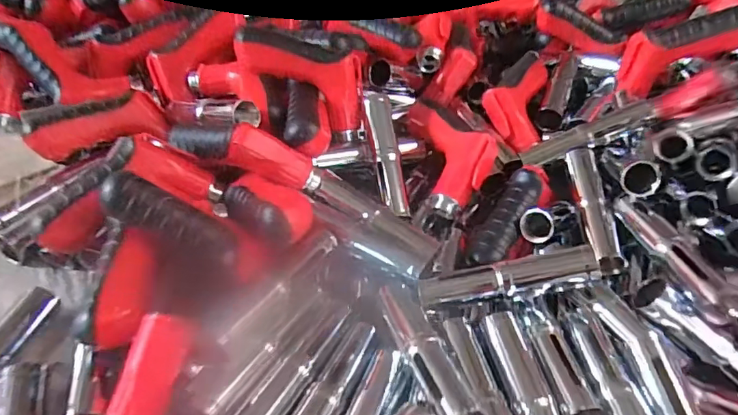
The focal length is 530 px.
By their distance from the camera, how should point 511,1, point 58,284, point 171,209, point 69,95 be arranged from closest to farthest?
point 171,209, point 58,284, point 69,95, point 511,1

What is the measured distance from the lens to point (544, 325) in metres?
0.374

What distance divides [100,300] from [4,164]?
0.936 ft

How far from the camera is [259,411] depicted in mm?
336

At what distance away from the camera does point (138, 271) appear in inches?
14.47

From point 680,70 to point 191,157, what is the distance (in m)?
0.526

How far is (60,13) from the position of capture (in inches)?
25.95

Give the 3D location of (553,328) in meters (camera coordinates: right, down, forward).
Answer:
(0.127, 0.084, 0.368)

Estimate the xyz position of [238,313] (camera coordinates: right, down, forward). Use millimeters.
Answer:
(-91, 74, 370)

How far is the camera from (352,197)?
461 mm

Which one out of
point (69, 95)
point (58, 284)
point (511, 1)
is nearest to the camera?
point (58, 284)

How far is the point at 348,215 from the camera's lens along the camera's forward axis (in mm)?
441

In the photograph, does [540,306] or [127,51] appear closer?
[540,306]

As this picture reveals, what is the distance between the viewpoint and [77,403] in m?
0.331

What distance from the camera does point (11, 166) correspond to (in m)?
0.530

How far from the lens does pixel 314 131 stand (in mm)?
459

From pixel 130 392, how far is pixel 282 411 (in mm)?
92

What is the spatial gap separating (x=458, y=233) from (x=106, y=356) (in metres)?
0.293

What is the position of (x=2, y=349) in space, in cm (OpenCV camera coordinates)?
(-24.4, 9.5, 35.4)

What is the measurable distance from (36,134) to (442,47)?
421 mm

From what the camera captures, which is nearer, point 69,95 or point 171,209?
point 171,209

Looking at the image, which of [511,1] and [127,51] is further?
[511,1]

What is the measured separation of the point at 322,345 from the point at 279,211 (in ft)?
0.326
